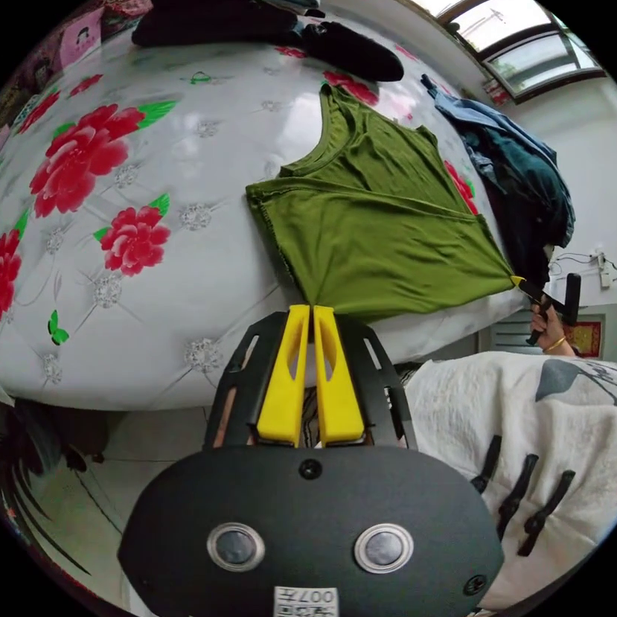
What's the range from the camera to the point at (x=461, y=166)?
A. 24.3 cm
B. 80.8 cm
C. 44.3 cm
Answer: C
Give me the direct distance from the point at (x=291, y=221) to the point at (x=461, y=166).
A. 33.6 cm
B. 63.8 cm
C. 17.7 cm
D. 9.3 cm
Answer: B
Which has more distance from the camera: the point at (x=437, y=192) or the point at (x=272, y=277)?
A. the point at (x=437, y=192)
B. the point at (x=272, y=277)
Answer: A
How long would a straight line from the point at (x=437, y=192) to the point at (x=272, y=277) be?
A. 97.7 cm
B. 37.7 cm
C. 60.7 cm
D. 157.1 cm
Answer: B
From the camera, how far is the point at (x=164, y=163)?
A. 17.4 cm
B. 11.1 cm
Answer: A
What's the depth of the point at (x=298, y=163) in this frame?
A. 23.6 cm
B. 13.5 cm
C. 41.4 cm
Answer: A
